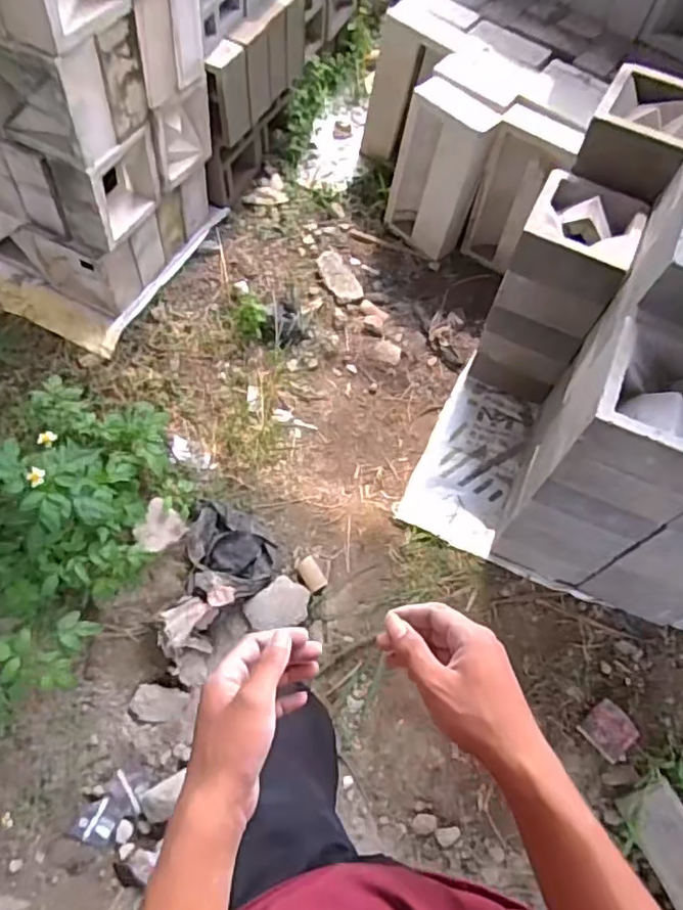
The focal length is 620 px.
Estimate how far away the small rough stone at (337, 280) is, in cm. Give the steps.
Edge pixels: (321, 253), (356, 302)
True size ≈ 16.2 cm
Size in pixels = √((356 - 321)² + (302 - 253)²) = 60 px
Depth = focal length × true size / size in pixels = 620 × 16.2 / 60 = 167.4 cm
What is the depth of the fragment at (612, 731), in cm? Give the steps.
Edge pixels: (590, 711), (629, 751)
True size ≈ 11.0 cm
Size in pixels = √((629 - 590)² + (751 - 711)²) = 56 px
Depth = focal length × true size / size in pixels = 620 × 11.0 / 56 = 121.8 cm
